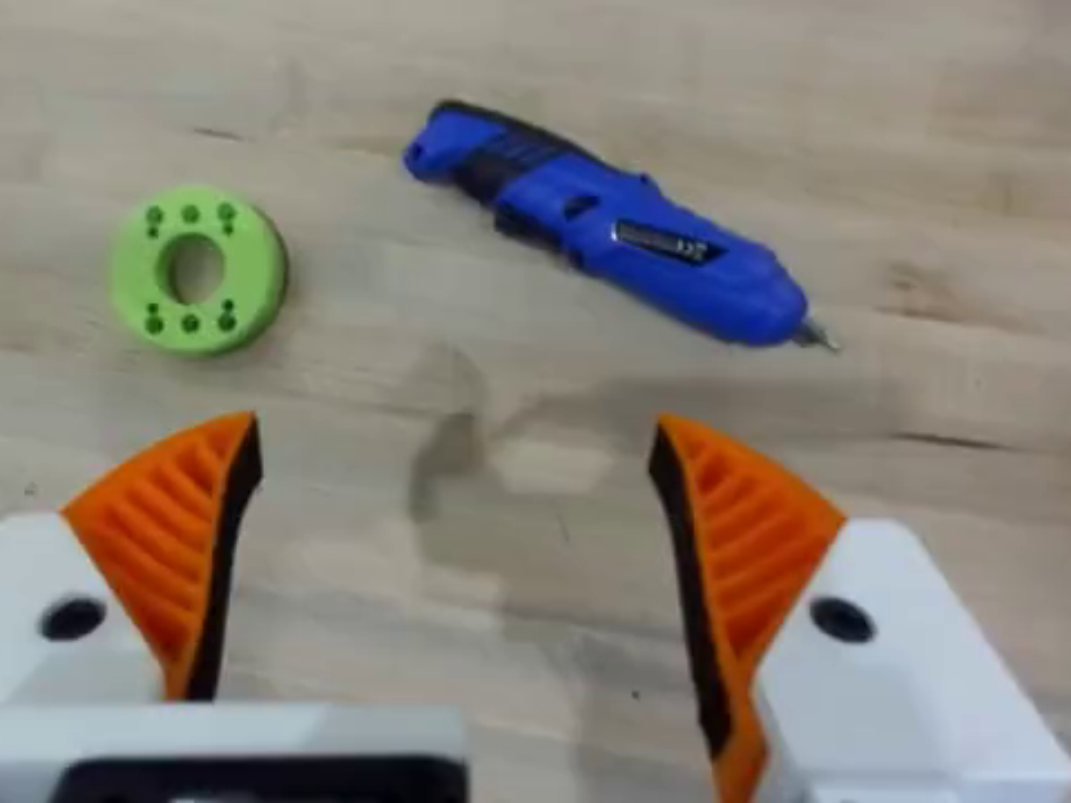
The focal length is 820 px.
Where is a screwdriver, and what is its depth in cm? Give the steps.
Location: (619, 219)
Edge pixels: (422, 127), (822, 330)
Size in the image = √((822 − 422)² + (330 − 127)²) = 449 px
True size ≈ 22.3 cm
Depth = focal length × true size ÷ size in the image = 820 × 22.3 ÷ 449 = 40.7 cm
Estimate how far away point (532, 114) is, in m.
0.434
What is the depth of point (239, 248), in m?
0.425
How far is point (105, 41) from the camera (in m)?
0.460
